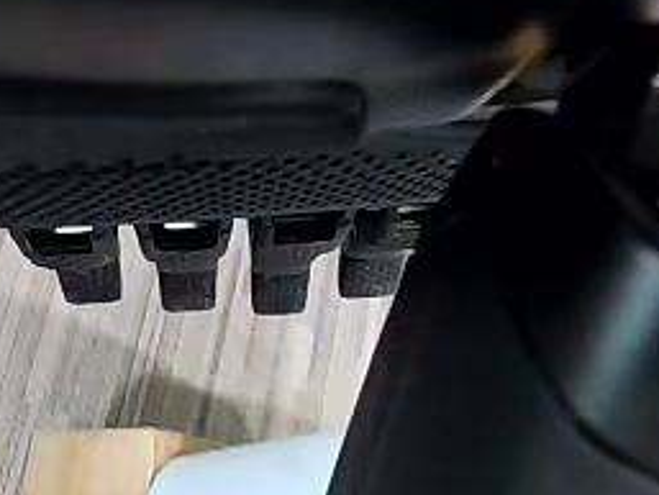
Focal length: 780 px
[request] If I'm looking through this camera, how far away is the spot at <85, 262>? Use centimeters.
[reply] It's roughly 14.4 cm from the lens.
[request] Find the distance between the spot at <403, 24> and the camera. Use centimeters.
[reply] Around 5.3 cm.
[request] Need depth of the spot at <375, 452> from the camera. Use centimeters.
[reply] Somewhere near 7.8 cm.
[request] How far do you reckon the spot at <565, 401> is from the spot at <403, 24>? Use centimeters.
[reply] I'd say 3.2 cm.
[request] Nearer to camera: the spot at <50, 147>, or the spot at <211, 406>?
[reply] The spot at <50, 147> is closer to the camera.
[request] Looking at this photo, what's the depth of the spot at <111, 406>? Use centimeters.
[reply] I'd say 72.3 cm.
[request] How far are the spot at <85, 262> and the spot at <375, 452> from each other? Use centimeters.
[reply] 8.5 cm or so.
[request] What's the range from the camera to the spot at <565, 401>? Use centimeters.
[reply] 6.4 cm.
